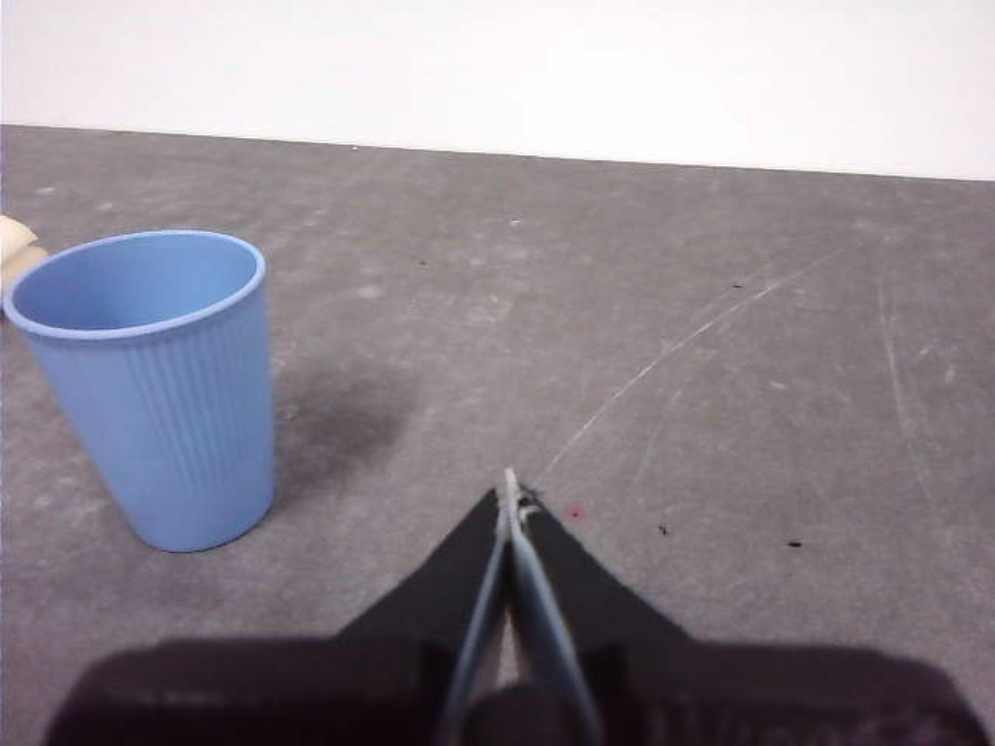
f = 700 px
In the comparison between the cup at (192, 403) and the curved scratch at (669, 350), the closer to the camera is the cup.
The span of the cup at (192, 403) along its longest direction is 121 millimeters.
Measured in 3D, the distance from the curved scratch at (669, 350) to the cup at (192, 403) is 268 millimeters.
